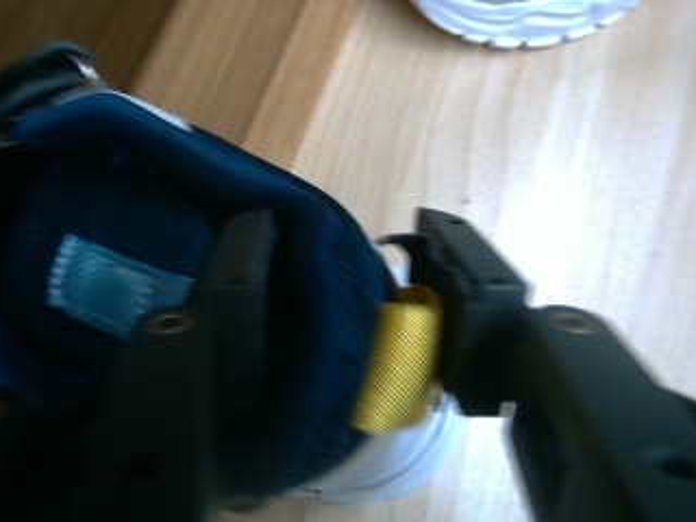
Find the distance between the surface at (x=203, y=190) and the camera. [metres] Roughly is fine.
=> About 0.11 m.
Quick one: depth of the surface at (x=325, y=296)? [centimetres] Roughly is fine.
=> About 9 cm.
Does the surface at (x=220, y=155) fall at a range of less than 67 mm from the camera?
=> No.
